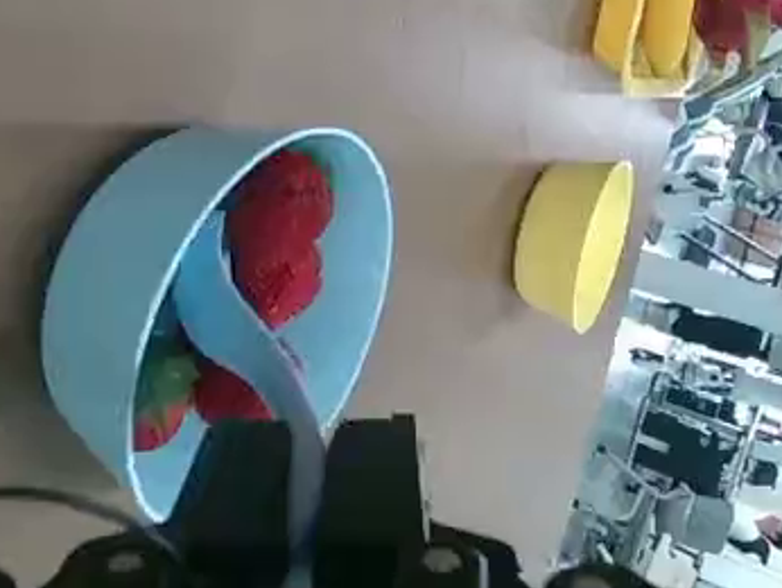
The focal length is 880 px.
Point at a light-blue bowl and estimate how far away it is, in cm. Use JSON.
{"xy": [127, 240], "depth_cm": 20.8}
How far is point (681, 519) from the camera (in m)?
5.487
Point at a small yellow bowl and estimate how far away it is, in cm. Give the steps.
Location: (579, 202)
Edge pixels: (551, 314), (589, 163)
Size in the image = sqrt((589 - 551)^2 + (314 - 163)^2) = 156 px
Real size ≈ 10.0 cm
Distance = focal length * real size / size in the image = 880 * 10.0 / 156 = 56.4 cm
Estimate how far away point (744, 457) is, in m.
6.607
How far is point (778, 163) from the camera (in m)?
5.391
